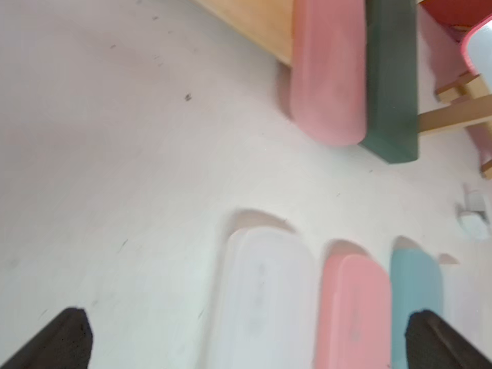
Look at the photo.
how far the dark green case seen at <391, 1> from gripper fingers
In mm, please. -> approx. 338 millimetres
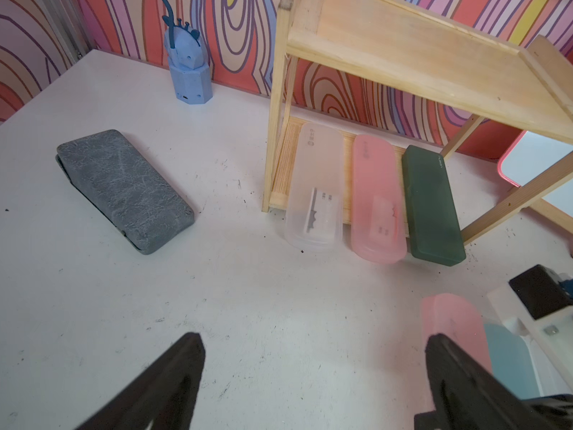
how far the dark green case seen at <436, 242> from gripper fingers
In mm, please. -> approx. 287 millimetres
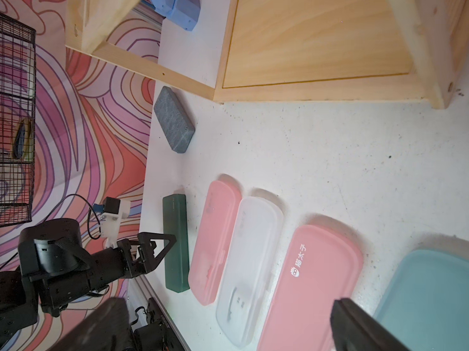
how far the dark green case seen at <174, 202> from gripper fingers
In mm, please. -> approx. 406 millimetres
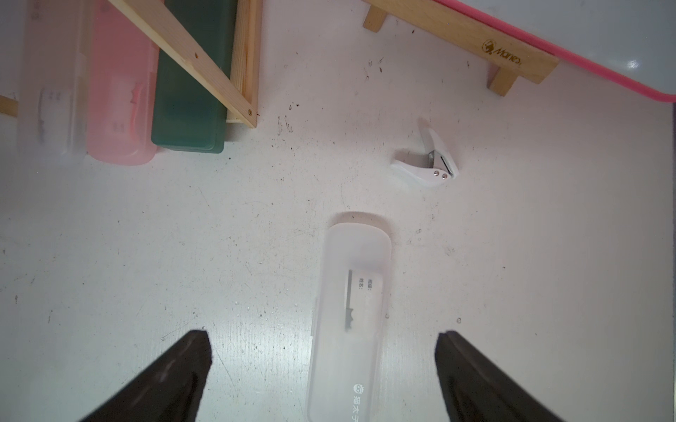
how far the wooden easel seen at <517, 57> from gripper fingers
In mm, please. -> approx. 274 millimetres
